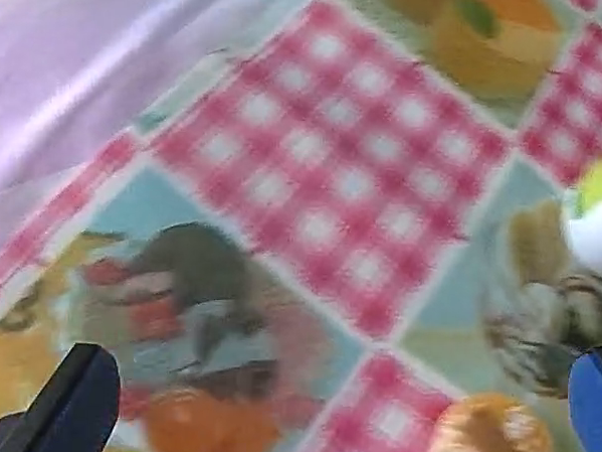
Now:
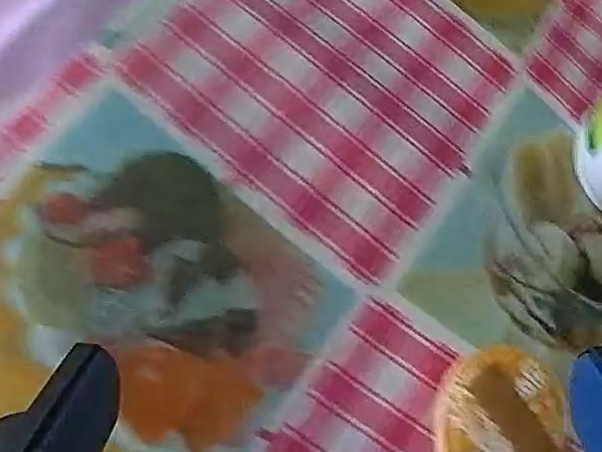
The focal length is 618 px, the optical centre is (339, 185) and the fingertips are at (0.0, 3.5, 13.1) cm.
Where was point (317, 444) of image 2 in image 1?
out of view
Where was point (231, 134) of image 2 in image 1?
[253, 207]
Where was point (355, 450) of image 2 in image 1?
out of view
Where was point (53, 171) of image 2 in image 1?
[96, 238]
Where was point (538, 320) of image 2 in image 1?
[529, 369]
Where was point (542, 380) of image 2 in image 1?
[529, 422]
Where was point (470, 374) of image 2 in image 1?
[464, 418]
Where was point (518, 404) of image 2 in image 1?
[506, 444]
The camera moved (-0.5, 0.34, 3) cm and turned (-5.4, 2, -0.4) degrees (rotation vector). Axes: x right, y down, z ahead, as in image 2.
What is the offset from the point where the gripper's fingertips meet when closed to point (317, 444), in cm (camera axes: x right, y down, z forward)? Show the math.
In image 1: out of view, so can't triangulate
Depth by eye ≈ 18.6 cm
Right of the camera ≈ -0.7 cm
Down from the camera ≈ 8.3 cm
Offset = (right, down, depth) − fingertips = (-0.7, 8.3, 18.6) − (0.0, 3.5, 13.1) = (-0.7, 4.8, 5.5) cm
Between the fingers? no
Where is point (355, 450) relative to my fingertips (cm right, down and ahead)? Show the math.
In image 1: out of view, so can't triangulate
Depth by eye ≈ 18.9 cm
Right of the camera ≈ 0.5 cm
Down from the camera ≈ 8.7 cm
Offset = (right, down, depth) − fingertips = (0.5, 8.7, 18.9) − (0.0, 3.5, 13.1) = (0.5, 5.2, 5.8) cm
Between the fingers? no
